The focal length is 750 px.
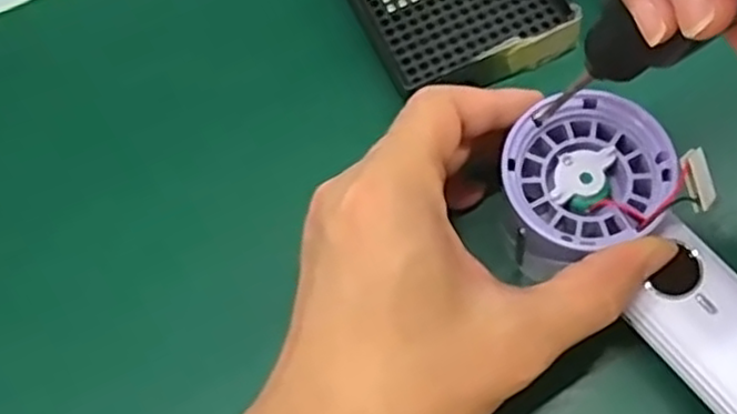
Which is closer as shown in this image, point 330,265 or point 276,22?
point 330,265

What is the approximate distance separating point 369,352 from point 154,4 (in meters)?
0.30

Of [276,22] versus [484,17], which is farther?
[276,22]

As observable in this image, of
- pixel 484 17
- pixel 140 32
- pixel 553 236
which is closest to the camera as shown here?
pixel 553 236

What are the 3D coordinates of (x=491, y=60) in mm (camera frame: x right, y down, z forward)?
(55, -66, 331)

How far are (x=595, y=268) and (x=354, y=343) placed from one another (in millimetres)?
81

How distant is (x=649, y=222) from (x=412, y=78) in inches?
5.13

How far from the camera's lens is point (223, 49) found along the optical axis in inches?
18.11

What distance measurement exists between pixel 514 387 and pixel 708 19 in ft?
0.42

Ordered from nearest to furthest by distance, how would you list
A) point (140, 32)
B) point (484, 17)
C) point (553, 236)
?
point (553, 236)
point (484, 17)
point (140, 32)

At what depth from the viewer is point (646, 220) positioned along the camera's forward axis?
0.25m

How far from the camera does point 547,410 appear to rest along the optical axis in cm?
28.9

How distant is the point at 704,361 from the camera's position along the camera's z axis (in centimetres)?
24.7

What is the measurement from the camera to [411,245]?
0.741 feet

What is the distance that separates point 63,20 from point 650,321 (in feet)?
1.15

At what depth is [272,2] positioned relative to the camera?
461mm

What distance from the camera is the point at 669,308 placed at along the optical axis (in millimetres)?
253

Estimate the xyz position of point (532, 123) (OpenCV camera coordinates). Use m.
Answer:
(0.061, -0.031, 0.272)

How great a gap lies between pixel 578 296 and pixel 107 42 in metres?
0.32

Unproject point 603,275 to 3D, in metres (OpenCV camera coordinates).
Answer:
(0.077, 0.023, 0.238)

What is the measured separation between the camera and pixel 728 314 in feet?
0.81

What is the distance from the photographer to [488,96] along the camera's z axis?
0.875 ft

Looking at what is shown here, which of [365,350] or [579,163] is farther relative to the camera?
[579,163]
